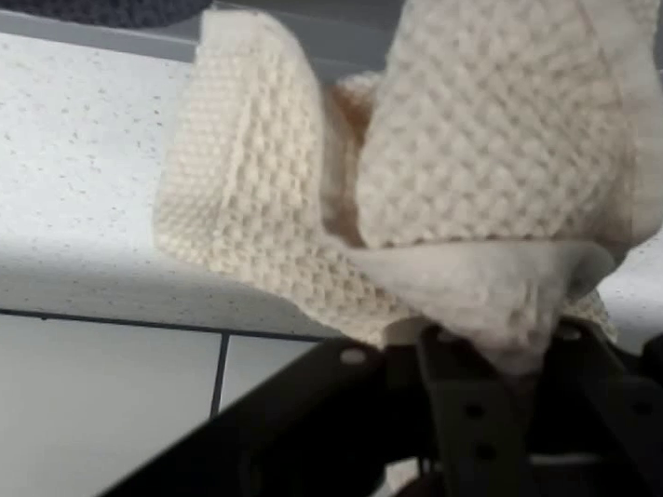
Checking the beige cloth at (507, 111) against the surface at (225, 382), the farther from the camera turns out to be the surface at (225, 382).
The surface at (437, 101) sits 12.6 cm from the camera.
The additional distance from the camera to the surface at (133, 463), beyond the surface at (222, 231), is 25.3 cm.
